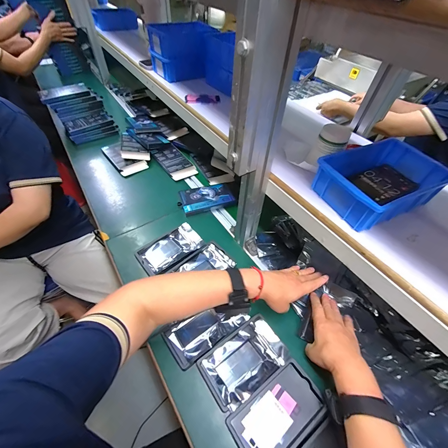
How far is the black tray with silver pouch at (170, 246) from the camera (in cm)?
59.3
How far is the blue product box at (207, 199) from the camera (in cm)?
70.8
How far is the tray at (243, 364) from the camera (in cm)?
43.9
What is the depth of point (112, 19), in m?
1.032
